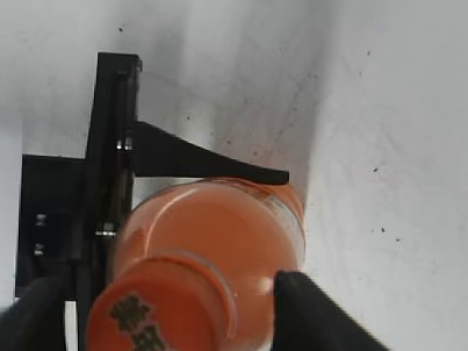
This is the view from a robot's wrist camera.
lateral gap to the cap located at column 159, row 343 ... Left: 2 mm
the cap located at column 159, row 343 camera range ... 115 mm
